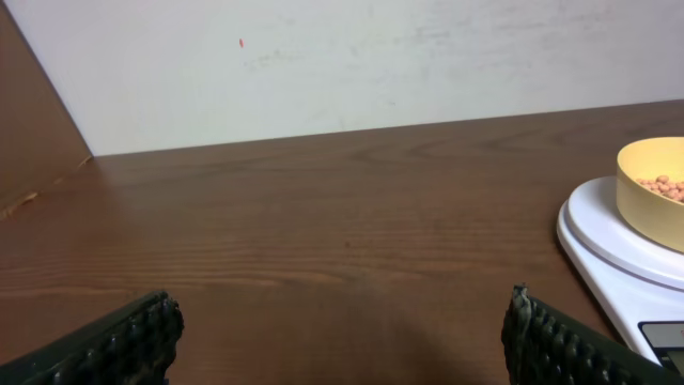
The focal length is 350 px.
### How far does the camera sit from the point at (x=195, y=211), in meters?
Approx. 0.458 meters

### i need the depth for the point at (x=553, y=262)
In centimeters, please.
Approx. 30.9 centimeters

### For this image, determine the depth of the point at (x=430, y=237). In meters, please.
Approx. 0.357 meters

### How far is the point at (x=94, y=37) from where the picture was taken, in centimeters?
Approx. 55.8 centimeters

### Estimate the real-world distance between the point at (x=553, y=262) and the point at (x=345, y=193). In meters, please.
Approx. 0.241 meters

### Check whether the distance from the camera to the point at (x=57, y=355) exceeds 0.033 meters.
Yes

